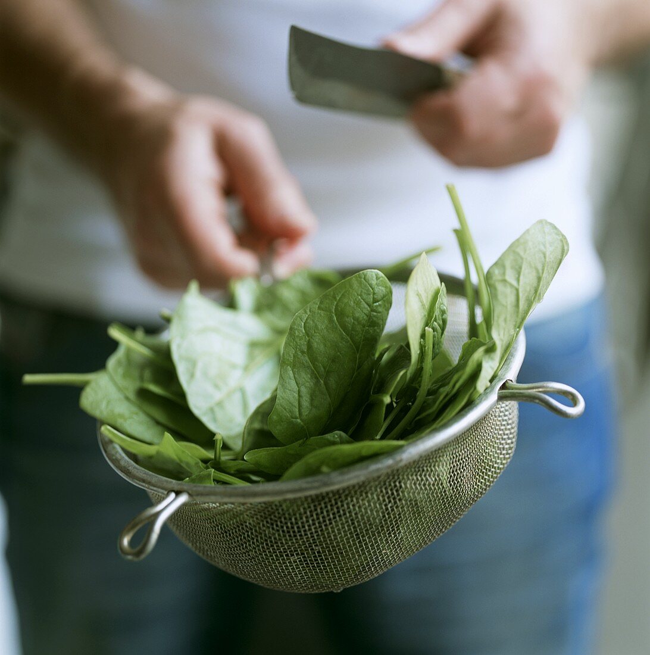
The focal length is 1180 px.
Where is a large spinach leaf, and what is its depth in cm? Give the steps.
Pixel: (330, 358)
Edge pixels: (290, 442), (372, 270)
Span in pixels = sqrt((372 - 290)**2 + (442 - 270)**2) = 191 px
Actual span ~ 7.7 cm
Distance from the camera = focal length * actual span / span in pixels = 1180 * 7.7 / 191 = 47.6 cm
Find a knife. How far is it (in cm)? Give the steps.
Pixel: (359, 76)
Edge pixels: (288, 64), (448, 86)
Span in pixels = sqrt((448 - 288)**2 + (86 - 64)**2) = 162 px
Actual span ~ 8.3 cm
Distance from the camera = focal length * actual span / span in pixels = 1180 * 8.3 / 162 = 60.5 cm
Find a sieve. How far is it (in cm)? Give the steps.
Pixel: (347, 498)
Edge pixels: (125, 557), (583, 403)
Span in pixels = sqrt((583 - 125)**2 + (557 - 403)**2) = 483 px
Actual span ~ 20.6 cm
Distance from the camera = focal length * actual span / span in pixels = 1180 * 20.6 / 483 = 50.3 cm
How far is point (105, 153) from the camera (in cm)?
75.2
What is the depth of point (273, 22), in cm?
75.3
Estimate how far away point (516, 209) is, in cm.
80.1
